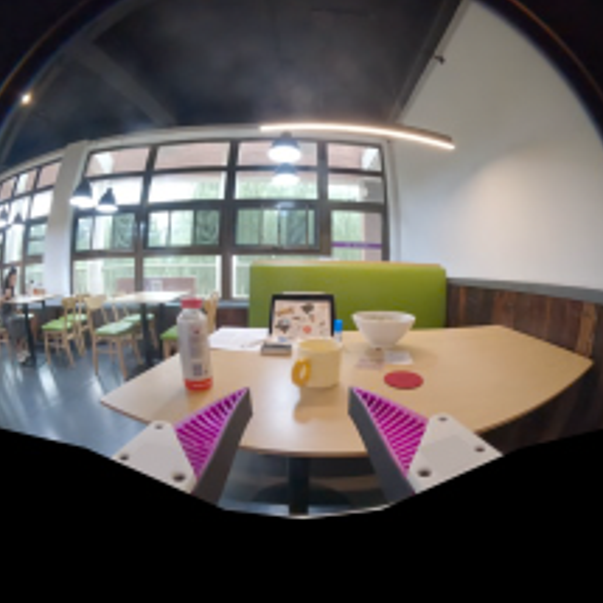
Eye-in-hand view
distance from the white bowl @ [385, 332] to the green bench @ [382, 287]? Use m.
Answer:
0.88
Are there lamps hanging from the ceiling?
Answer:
Yes, several lamps hang from the ceiling.
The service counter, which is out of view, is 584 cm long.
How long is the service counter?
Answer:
The service counter is 584 cm long.
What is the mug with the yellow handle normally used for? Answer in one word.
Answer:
Drinking
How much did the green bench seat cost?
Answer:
Can't tell from the photo.
